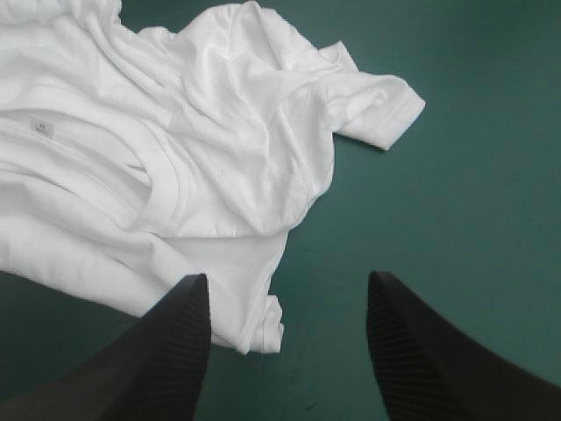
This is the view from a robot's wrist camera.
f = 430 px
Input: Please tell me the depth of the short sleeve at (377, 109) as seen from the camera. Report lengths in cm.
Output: 33.3 cm
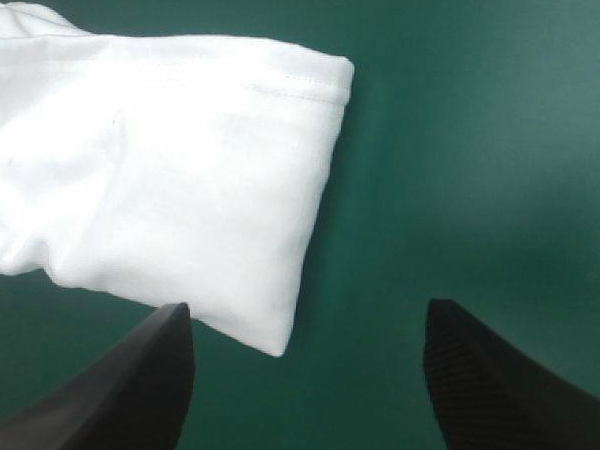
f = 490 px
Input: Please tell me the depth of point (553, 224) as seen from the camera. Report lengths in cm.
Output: 18.3 cm
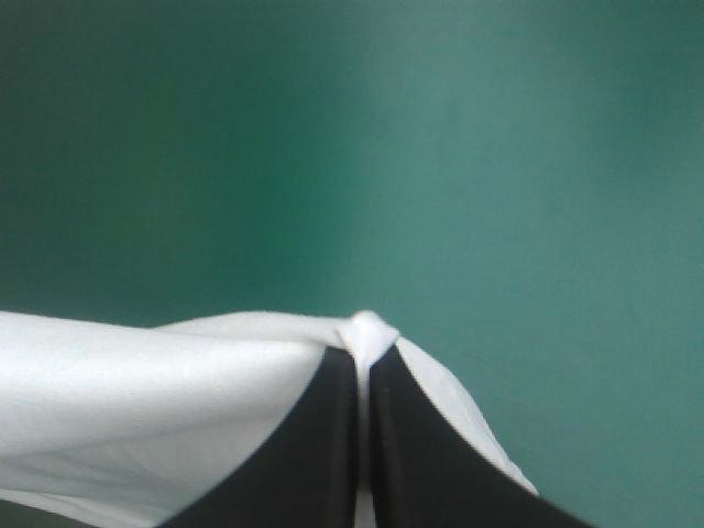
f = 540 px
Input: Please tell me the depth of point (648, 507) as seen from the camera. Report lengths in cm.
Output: 35.0 cm
